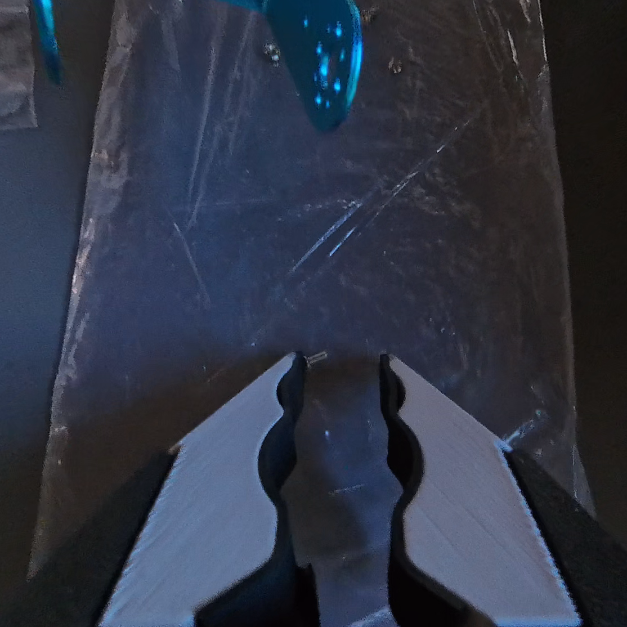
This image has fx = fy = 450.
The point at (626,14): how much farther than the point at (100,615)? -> 6.3 inches
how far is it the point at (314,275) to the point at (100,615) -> 5.0 inches
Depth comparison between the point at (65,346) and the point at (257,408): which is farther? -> The point at (65,346)
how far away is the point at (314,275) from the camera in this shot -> 6.6 inches
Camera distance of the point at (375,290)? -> 6.6 inches
